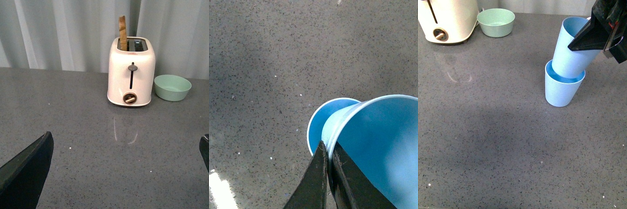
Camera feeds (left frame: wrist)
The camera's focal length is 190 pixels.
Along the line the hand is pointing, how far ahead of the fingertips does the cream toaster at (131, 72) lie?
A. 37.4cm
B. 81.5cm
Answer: A
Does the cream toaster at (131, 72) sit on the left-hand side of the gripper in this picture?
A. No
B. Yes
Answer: A
